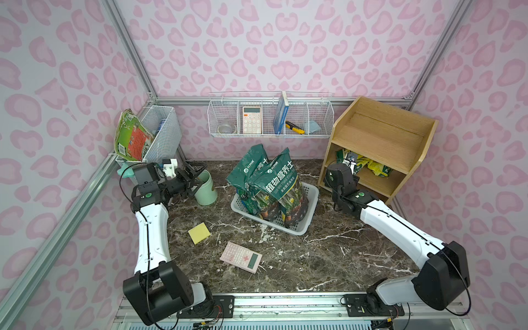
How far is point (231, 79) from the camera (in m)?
0.920
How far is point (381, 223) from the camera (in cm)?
52.1
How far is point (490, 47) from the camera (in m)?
0.649
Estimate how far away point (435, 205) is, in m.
0.876
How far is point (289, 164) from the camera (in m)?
0.885
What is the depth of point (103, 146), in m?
0.695
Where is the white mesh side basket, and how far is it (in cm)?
(166, 127), 89.0 cm
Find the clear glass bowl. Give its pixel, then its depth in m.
(223, 128), 0.984 m
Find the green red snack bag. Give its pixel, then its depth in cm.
(131, 139), 74.3 cm
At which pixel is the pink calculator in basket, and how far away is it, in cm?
(252, 123), 96.5 cm
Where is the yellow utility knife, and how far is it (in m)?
(297, 129), 0.982 m
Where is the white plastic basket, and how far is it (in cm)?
(311, 191), 98.3 cm
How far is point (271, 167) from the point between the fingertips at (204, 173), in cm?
26.3
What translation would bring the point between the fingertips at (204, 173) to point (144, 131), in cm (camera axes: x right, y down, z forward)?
-25.3, -17.1, 5.1
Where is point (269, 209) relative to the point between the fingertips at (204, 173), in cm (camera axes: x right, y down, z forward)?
24.3, 15.4, 11.9
